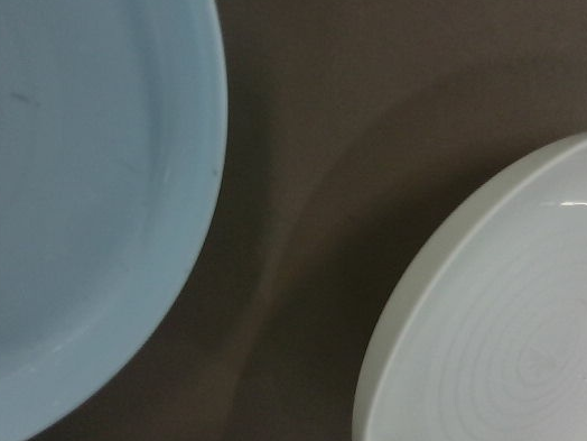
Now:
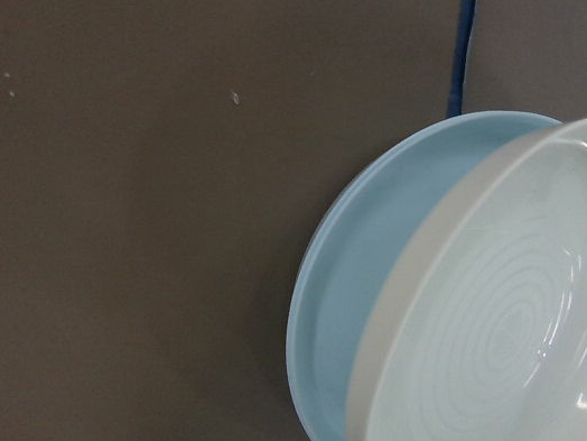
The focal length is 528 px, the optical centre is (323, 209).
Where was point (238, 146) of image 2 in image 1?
out of view
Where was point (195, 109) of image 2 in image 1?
out of view
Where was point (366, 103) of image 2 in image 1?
out of view
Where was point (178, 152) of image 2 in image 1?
out of view
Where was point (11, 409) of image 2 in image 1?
out of view
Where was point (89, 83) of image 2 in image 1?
out of view
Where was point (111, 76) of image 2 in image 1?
out of view
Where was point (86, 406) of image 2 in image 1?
out of view
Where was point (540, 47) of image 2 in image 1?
out of view
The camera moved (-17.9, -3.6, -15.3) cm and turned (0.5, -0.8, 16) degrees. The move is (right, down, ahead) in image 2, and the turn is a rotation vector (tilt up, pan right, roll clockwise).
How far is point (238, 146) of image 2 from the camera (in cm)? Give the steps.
Same point in image 1: out of view, so can't triangulate
Depth ~ 20.6 cm
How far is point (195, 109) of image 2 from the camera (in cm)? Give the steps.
Same point in image 1: out of view, so can't triangulate
Depth ~ 19.8 cm
